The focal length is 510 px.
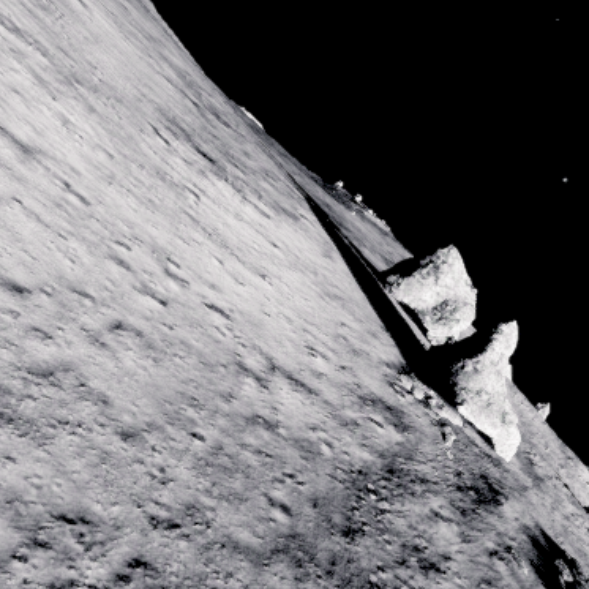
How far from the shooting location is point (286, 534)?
12.6 meters

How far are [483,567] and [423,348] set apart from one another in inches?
741

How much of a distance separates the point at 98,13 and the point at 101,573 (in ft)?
90.1

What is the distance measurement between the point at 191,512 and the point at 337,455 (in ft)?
23.6

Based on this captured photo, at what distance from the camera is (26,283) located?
11328mm

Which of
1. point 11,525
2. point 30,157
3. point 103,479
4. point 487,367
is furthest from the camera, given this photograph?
point 487,367

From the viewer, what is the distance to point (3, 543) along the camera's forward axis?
24.5ft

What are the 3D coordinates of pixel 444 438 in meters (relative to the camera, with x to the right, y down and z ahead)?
(7.26, 6.99, 24.86)

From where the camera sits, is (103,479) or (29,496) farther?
(103,479)

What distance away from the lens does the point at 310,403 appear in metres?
18.2

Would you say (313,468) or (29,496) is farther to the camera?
(313,468)

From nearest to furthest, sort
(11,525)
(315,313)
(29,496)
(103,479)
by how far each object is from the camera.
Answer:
(11,525)
(29,496)
(103,479)
(315,313)

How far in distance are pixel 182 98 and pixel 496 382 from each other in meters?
24.2

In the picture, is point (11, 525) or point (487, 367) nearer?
point (11, 525)

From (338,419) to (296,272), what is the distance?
9.36 meters

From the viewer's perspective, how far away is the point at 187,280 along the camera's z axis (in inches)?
681

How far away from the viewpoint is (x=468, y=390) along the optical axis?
27.7 m

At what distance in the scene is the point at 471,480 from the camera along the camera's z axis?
77.6 ft

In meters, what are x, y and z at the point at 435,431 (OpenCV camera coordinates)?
(6.80, 6.68, 24.83)

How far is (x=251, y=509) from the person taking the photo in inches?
485

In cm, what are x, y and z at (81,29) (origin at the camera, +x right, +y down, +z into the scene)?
(-981, -1218, 2282)

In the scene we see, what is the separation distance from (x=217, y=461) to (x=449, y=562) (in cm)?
984

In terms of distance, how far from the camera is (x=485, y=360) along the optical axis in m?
28.5
